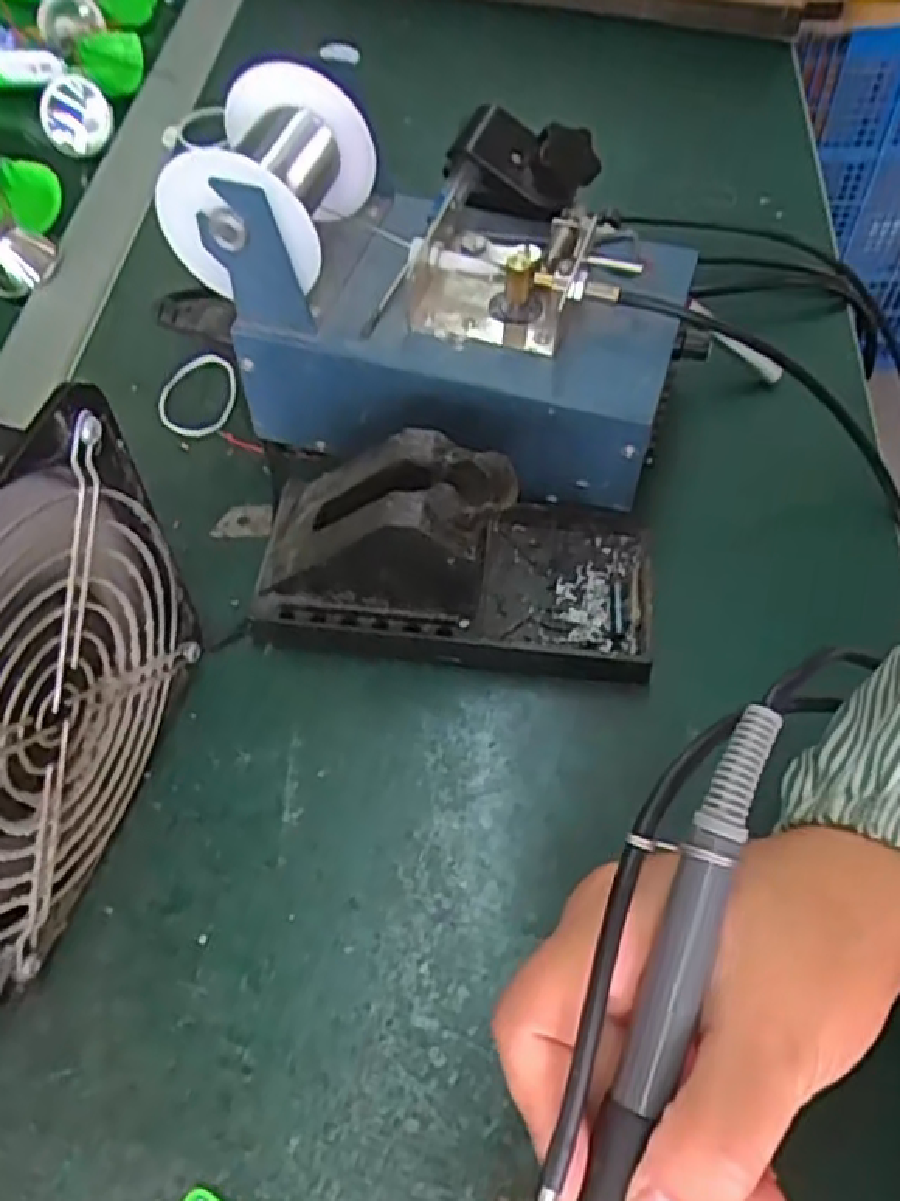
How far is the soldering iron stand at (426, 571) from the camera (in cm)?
37.5
